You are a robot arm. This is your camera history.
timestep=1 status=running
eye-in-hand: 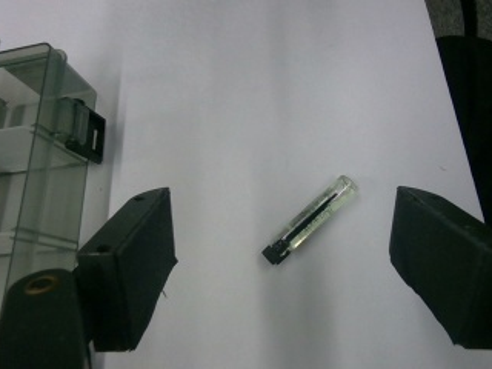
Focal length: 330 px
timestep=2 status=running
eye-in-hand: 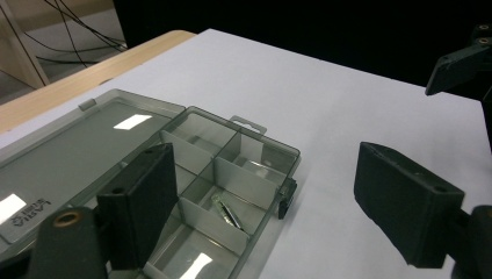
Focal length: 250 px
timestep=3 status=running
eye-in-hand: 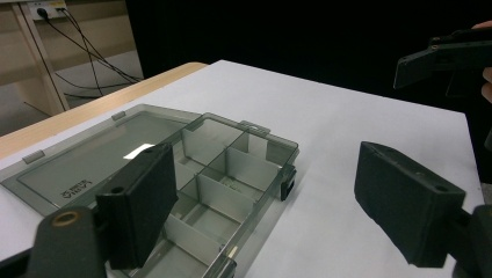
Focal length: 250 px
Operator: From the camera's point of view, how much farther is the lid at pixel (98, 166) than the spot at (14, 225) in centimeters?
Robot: The lid at pixel (98, 166) sits deeper in the scene than the spot at (14, 225), by 6.4 centimeters.
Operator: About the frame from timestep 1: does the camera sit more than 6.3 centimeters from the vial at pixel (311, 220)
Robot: Yes
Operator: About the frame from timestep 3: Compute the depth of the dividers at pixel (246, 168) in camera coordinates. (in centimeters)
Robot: The dividers at pixel (246, 168) appear at a camera distance of 26.6 centimeters.
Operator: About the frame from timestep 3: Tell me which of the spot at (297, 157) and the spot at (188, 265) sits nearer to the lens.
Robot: Of the spot at (297, 157) and the spot at (188, 265), nearest the camera position is the spot at (188, 265).
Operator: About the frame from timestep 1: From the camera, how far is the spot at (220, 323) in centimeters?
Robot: The estimated depth of the spot at (220, 323) from the camera is 14.8 centimeters.
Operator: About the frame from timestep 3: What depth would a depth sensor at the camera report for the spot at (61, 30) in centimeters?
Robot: The photo places the spot at (61, 30) at a depth of 133.2 centimeters.
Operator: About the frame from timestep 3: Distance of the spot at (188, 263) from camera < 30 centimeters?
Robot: Yes
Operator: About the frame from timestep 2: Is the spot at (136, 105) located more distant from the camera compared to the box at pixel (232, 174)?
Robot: Yes
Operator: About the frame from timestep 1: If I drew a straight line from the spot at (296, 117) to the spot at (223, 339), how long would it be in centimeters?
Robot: The distance of the spot at (296, 117) from the spot at (223, 339) is about 11.2 centimeters.
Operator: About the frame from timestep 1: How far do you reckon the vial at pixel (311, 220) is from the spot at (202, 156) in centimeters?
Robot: The estimated distance from the spot at (202, 156) to the vial at pixel (311, 220) is 6.6 centimeters.
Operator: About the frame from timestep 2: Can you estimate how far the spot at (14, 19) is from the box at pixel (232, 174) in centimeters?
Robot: The distance from the box at pixel (232, 174) to the spot at (14, 19) is 157.0 centimeters.
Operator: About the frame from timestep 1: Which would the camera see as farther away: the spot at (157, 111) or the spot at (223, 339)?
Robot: Comparing the spot at (157, 111) with the spot at (223, 339), the object at greater depth is the spot at (157, 111).
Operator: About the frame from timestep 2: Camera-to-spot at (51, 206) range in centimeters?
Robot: The camera's distance to the spot at (51, 206) comes out to 21.5 centimeters.
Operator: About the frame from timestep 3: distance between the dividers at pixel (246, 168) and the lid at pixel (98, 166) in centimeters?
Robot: Measured point to point, the dividers at pixel (246, 168) and the lid at pixel (98, 166) are 17.4 centimeters apart.
